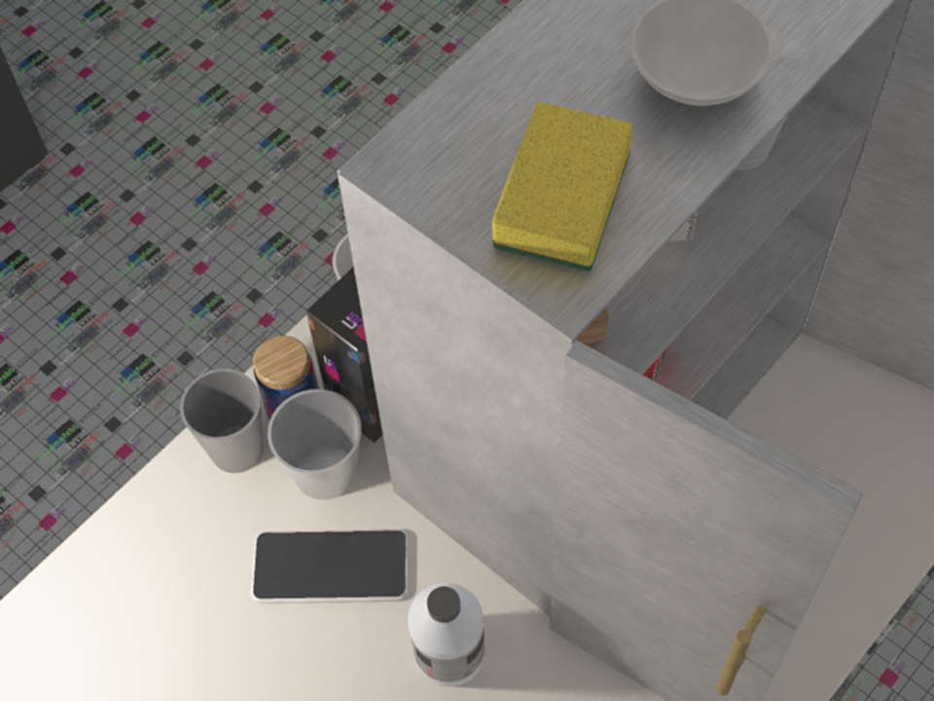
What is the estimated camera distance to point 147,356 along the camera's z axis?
8.716ft

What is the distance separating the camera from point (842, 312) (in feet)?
5.00

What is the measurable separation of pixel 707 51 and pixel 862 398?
0.59 meters

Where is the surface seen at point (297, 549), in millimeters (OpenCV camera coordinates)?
(-170, 199, 1481)

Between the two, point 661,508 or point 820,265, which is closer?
point 661,508

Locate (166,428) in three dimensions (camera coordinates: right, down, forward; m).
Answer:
(-0.524, 0.137, 2.583)

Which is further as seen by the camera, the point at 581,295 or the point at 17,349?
the point at 17,349

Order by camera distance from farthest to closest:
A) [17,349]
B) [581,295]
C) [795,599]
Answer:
[17,349]
[795,599]
[581,295]

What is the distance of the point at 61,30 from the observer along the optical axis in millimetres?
3049

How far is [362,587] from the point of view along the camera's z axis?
4.786 feet

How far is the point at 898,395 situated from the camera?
1.56 meters

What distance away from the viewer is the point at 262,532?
1492 millimetres

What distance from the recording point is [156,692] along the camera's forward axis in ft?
4.66

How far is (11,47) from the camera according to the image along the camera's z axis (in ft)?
9.94

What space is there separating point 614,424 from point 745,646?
21.3 centimetres

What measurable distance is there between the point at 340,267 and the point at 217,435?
0.22 meters

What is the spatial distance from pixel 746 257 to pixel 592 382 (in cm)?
29.7
